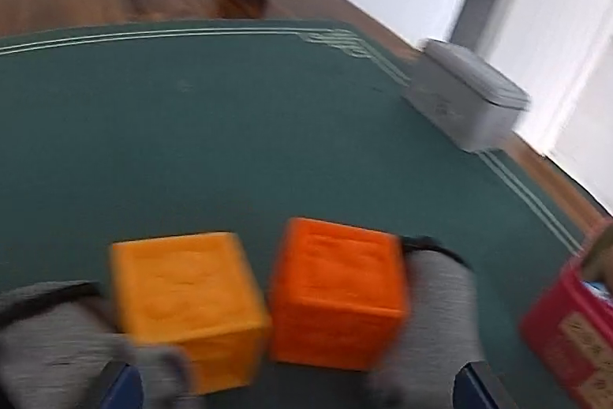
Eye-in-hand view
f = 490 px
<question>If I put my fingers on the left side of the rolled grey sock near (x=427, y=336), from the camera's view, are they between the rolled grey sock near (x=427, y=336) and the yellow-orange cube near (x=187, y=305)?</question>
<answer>yes</answer>
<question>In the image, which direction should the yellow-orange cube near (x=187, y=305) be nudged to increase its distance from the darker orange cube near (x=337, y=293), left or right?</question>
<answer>left</answer>
